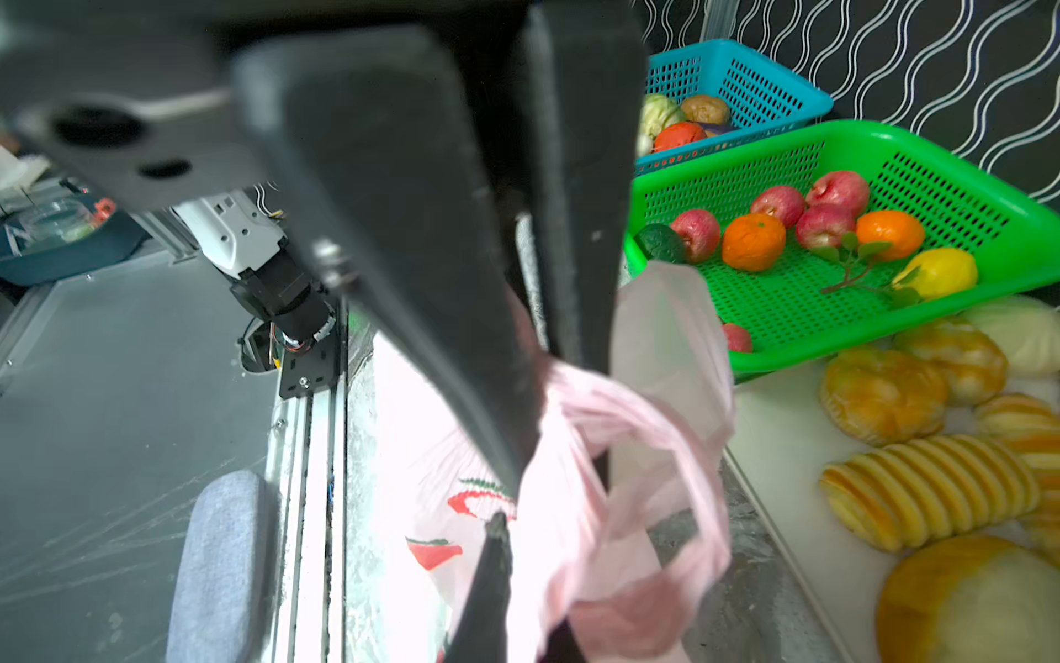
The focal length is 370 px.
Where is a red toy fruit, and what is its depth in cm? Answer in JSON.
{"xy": [697, 226], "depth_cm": 45.7}
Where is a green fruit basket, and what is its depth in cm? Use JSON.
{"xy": [944, 185], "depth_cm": 40.6}
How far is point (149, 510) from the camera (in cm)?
40.1
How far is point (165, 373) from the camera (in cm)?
51.1
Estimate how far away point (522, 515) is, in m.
0.069
